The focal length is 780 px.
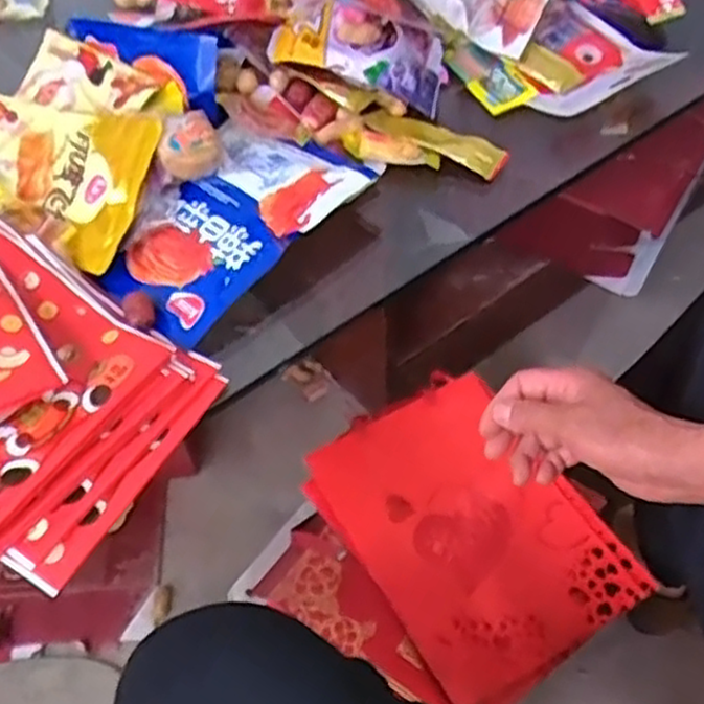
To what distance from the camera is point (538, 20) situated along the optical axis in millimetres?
616

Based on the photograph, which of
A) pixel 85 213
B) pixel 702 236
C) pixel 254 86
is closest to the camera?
pixel 85 213

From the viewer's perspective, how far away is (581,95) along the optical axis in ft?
1.904

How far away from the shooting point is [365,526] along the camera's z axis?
0.675 meters

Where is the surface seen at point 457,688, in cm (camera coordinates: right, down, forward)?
(8.3, 26.5, 59.4)

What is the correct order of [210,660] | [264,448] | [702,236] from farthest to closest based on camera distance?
[702,236] → [264,448] → [210,660]

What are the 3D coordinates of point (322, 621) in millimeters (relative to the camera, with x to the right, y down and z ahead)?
(-25, 226, 642)

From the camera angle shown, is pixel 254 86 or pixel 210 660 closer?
pixel 210 660

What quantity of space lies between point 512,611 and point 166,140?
0.444m

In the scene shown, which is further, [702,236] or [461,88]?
[702,236]

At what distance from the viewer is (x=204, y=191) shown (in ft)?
1.722

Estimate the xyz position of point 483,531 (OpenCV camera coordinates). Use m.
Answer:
(0.113, 0.155, 0.660)

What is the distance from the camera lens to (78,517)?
41.5 centimetres

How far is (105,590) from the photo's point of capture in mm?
890

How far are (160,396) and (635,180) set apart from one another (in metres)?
0.670

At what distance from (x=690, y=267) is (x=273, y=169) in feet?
2.408

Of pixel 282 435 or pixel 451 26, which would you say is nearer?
pixel 451 26

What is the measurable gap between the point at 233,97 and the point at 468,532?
0.394 m

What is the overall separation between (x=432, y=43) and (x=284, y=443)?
514mm

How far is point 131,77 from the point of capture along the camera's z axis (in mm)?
562

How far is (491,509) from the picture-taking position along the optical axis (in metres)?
0.676

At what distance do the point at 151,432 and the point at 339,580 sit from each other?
0.287 meters

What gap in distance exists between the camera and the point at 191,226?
1.678ft
